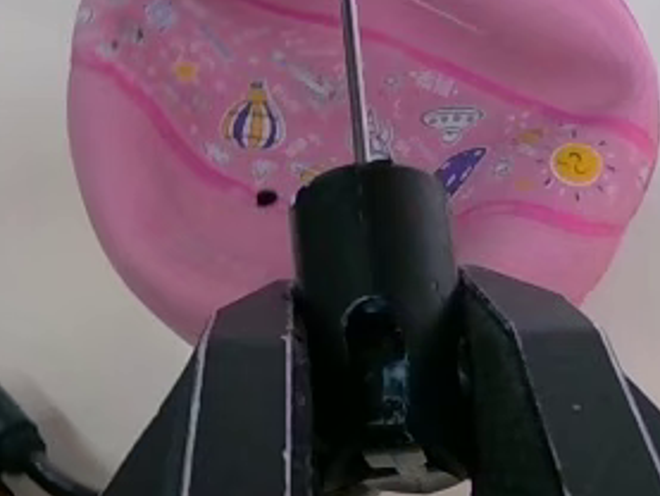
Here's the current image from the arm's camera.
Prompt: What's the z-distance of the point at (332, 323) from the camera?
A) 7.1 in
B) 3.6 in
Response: B

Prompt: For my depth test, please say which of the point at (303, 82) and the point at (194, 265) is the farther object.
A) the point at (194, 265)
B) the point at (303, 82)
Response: B

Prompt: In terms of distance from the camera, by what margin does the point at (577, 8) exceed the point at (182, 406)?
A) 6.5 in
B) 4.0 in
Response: A

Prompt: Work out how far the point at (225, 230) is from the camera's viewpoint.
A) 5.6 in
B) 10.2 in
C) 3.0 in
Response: B

